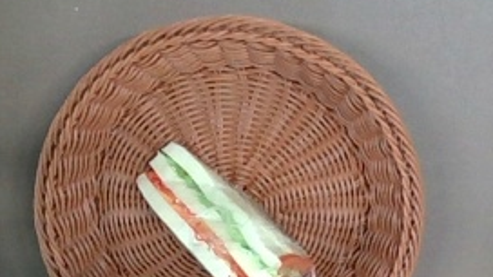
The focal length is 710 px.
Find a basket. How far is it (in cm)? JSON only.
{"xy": [111, 270], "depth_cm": 57.9}
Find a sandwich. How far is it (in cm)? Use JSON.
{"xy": [222, 225], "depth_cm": 49.1}
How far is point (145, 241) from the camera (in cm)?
57.8
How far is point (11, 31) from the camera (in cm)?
53.9
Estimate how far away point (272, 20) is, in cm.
48.9
